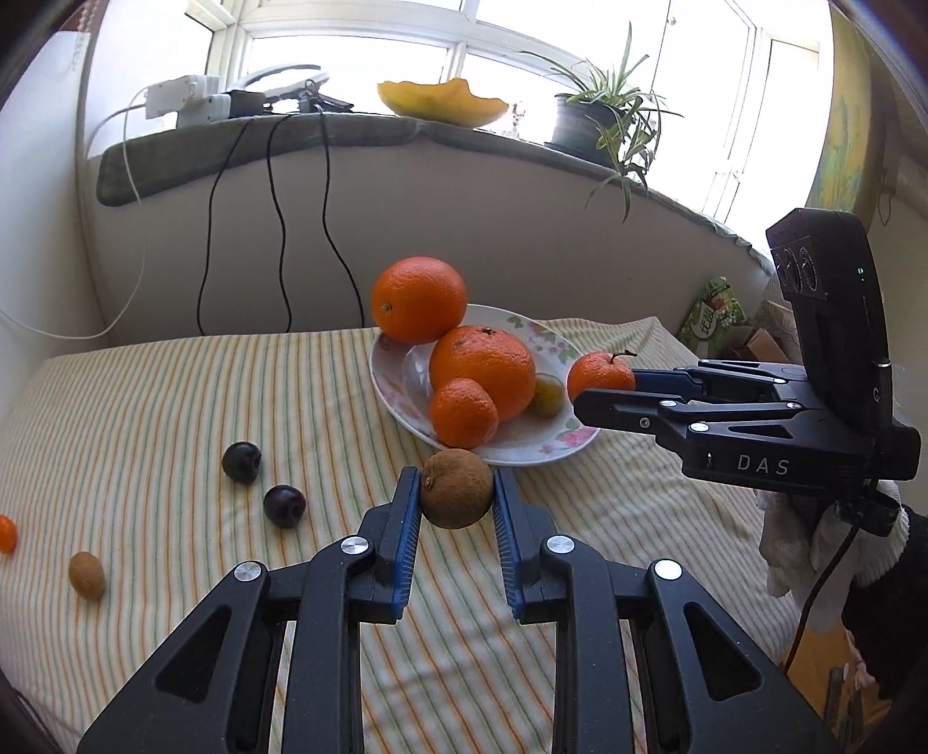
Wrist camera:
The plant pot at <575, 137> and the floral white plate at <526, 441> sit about 51.5 cm from each other.
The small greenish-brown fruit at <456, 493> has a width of 2.2 cm.
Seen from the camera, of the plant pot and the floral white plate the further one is the plant pot.
